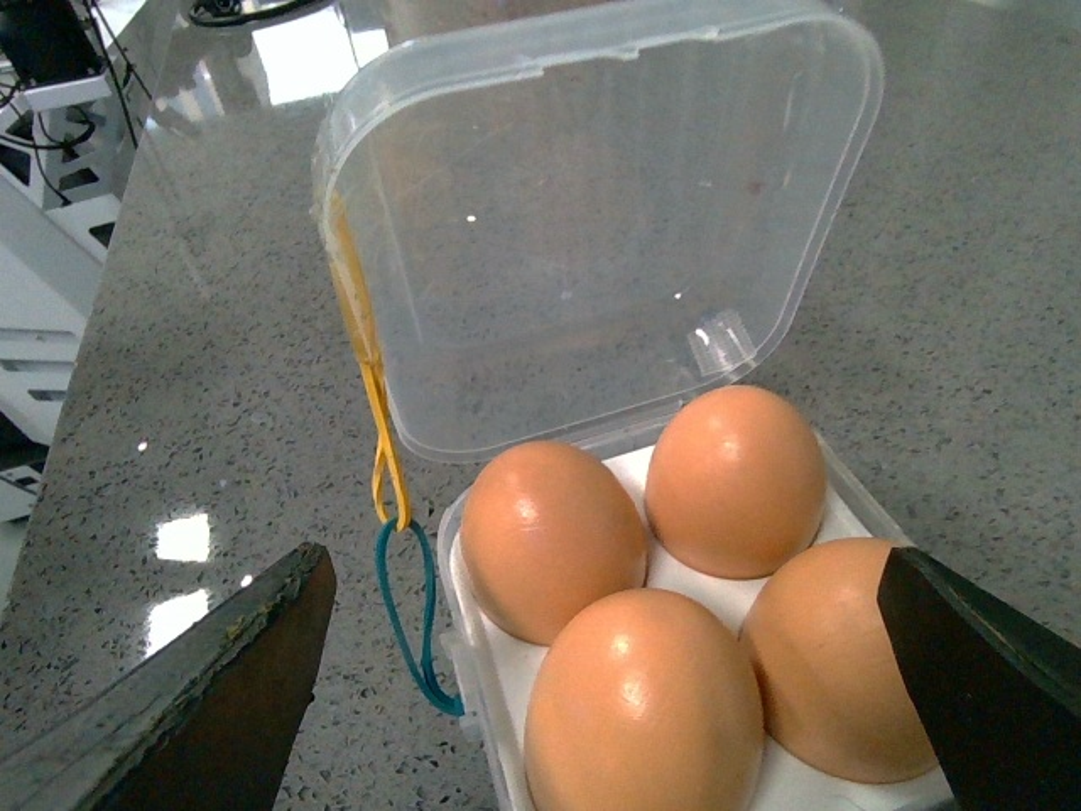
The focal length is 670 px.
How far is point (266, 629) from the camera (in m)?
0.080
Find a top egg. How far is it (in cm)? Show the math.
Location: (737, 465)
Opposite edges: (708, 574), (768, 392)
Span in the image = √((768 − 708)² + (574 − 392)²) = 192 px
Real span ≈ 4.4 cm
Distance = focal length × real span ÷ span in the image = 670 × 4.4 ÷ 192 = 15.4 cm
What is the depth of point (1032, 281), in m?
0.279
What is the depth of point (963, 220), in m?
0.318
